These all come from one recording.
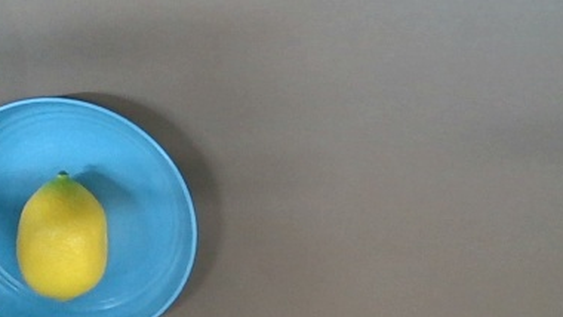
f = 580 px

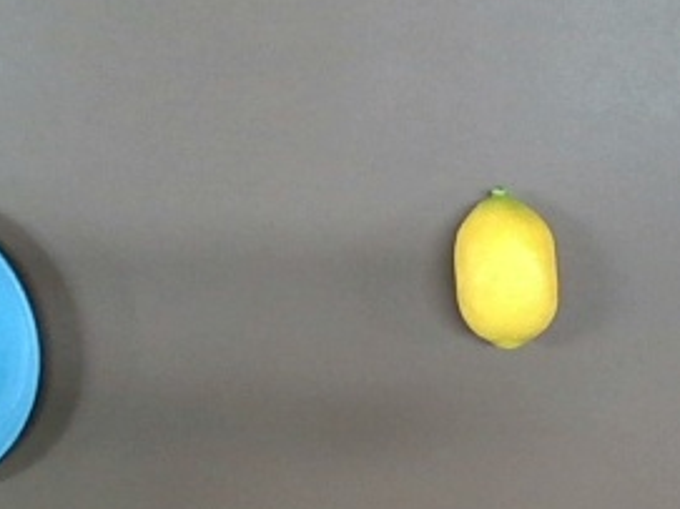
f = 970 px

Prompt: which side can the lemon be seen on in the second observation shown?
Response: right

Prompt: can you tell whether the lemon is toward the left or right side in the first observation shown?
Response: left

